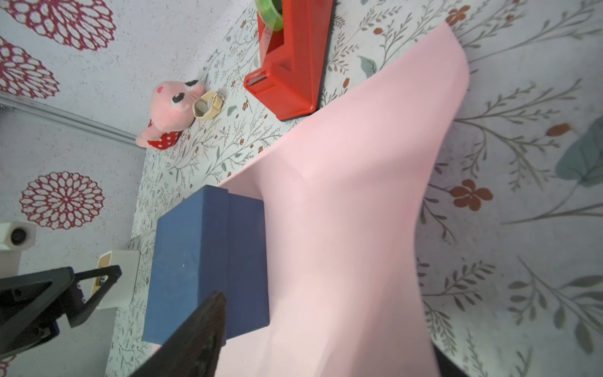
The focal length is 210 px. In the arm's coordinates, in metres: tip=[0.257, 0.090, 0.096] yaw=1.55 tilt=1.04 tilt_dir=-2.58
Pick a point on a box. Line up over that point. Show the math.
Box: pixel (210, 240)
Spot straight below the gripper: (377, 287)
Gap right in the picture ≈ -0.123 m
Gap up in the picture ≈ 0.034 m
Picture right, in the arm's axes = (cos(yaw), sin(yaw)) = (cos(1.55), sin(1.55)) = (0.021, 1.000)
Picture up, in the arm's axes = (-sin(yaw), cos(yaw)) = (-1.000, 0.021)
Move = gap right · picture right + gap up · picture up = -0.123 · (0.021, 1.000) + 0.034 · (-1.000, 0.021) = (-0.037, -0.122) m
Target = tip + move = (0.257, 0.090) + (-0.037, -0.122) = (0.220, -0.032) m
Distance to move = √((-0.037)² + (-0.122)²) = 0.127 m
Lined up before the move (within 0.02 m)? 0.127 ≥ 0.02, so no
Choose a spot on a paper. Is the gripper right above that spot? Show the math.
Paper: pixel (338, 179)
Spot straight below the gripper: (377, 287)
Gap right in the picture ≈ -0.026 m
Gap up in the picture ≈ 0.083 m
Picture right, in the arm's axes = (cos(yaw), sin(yaw)) = (cos(1.55), sin(1.55)) = (0.021, 1.000)
Picture up, in the arm's axes = (-sin(yaw), cos(yaw)) = (-1.000, 0.021)
Move = gap right · picture right + gap up · picture up = -0.026 · (0.021, 1.000) + 0.083 · (-1.000, 0.021) = (-0.084, -0.024) m
Target = tip + move = (0.257, 0.090) + (-0.084, -0.024) = (0.173, 0.066) m
Distance to move = √((-0.084)² + (-0.024)²) = 0.087 m
Lined up (within 0.02 m)? 0.087 ≥ 0.02, so no
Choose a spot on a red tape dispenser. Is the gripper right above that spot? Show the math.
Red tape dispenser: pixel (294, 22)
Spot straight below the gripper: (377, 287)
Gap right in the picture ≈ -0.028 m
Gap up in the picture ≈ 0.219 m
Picture right, in the arm's axes = (cos(yaw), sin(yaw)) = (cos(1.55), sin(1.55)) = (0.021, 1.000)
Picture up, in the arm's axes = (-sin(yaw), cos(yaw)) = (-1.000, 0.021)
Move = gap right · picture right + gap up · picture up = -0.028 · (0.021, 1.000) + 0.219 · (-1.000, 0.021) = (-0.220, -0.023) m
Target = tip + move = (0.257, 0.090) + (-0.220, -0.023) = (0.037, 0.067) m
Distance to move = √((-0.220)² + (-0.023)²) = 0.221 m
Lined up (within 0.02 m)? 0.221 ≥ 0.02, so no
